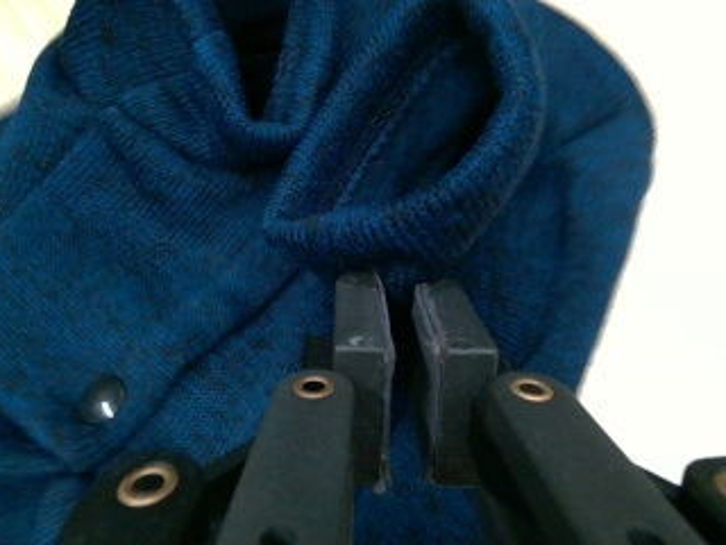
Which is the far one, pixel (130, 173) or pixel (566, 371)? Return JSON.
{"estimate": "pixel (130, 173)"}

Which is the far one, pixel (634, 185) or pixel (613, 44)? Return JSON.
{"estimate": "pixel (613, 44)"}

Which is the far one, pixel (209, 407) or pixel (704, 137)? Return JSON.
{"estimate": "pixel (704, 137)"}

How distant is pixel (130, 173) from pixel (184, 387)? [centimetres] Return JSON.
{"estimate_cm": 7.3}

